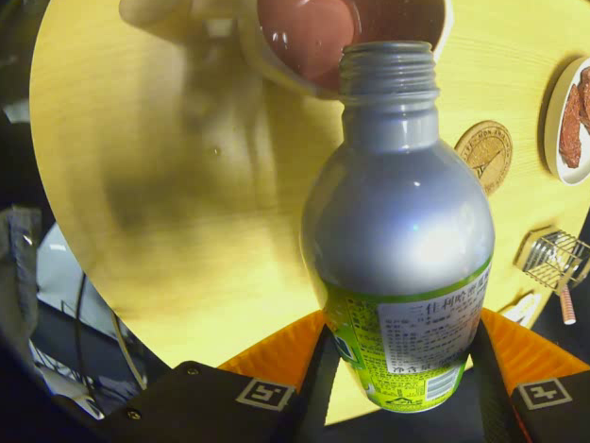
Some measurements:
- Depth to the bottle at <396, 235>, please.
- 7.0 centimetres
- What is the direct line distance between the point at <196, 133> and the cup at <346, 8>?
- 13.9 centimetres
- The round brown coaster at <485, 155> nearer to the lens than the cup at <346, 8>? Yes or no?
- No
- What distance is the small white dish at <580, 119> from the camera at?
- 25.7 centimetres
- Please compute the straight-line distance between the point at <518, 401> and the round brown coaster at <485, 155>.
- 27.3 centimetres
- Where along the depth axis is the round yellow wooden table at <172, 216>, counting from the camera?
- 22.3 centimetres
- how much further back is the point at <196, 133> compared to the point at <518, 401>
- 14.3 centimetres
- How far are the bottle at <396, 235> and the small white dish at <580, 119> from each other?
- 42.3 centimetres
